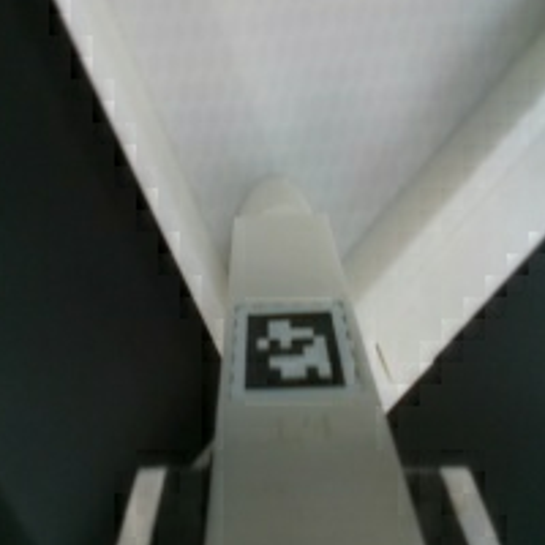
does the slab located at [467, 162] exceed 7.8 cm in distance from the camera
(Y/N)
Y
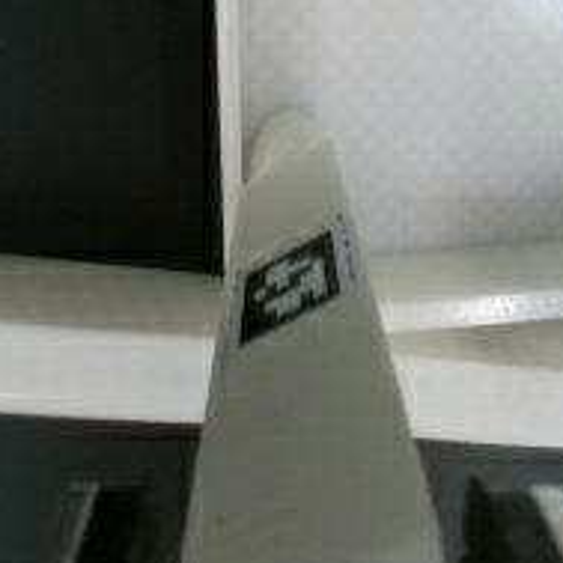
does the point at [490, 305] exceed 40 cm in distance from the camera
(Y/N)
N
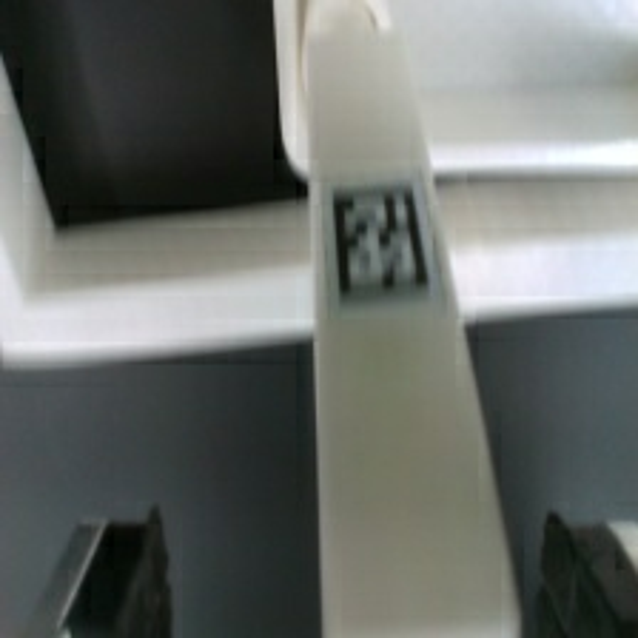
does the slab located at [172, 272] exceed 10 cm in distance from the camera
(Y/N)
Y
